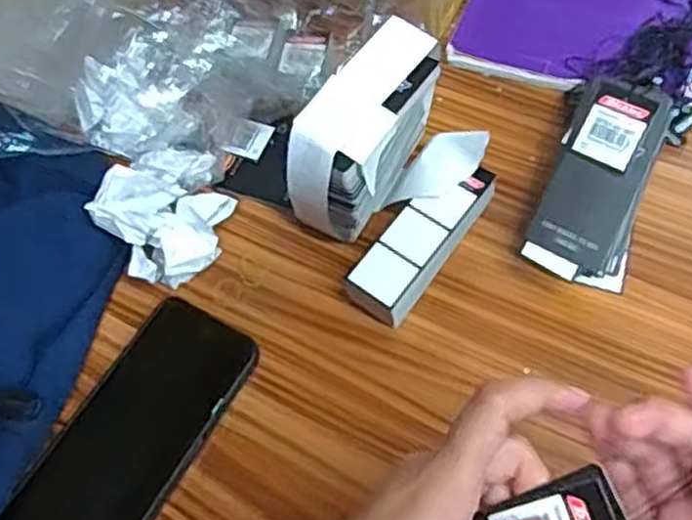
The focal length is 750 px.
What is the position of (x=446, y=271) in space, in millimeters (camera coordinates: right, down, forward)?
(69, 4, 516)

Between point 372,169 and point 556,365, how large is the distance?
167mm

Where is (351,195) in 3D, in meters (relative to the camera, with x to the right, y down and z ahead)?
(0.004, -0.044, 0.480)

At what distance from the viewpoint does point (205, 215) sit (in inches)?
20.20

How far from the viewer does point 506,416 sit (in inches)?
11.50

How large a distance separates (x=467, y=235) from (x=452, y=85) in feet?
0.44

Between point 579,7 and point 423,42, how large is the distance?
19.3 cm

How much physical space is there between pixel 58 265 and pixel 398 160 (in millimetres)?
237

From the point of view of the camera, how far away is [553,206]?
1.539 ft

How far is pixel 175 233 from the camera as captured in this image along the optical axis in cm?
49.0

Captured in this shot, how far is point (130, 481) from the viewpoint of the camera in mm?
465

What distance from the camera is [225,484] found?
47.6 centimetres

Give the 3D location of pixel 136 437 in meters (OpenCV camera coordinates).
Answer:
(-0.125, 0.101, 0.476)

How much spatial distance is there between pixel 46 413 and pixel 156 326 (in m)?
0.08

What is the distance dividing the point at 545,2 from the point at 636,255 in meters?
0.24

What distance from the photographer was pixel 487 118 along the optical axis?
1.851 ft

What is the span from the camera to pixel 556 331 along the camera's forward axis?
48.7 cm

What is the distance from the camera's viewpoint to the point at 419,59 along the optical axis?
478mm
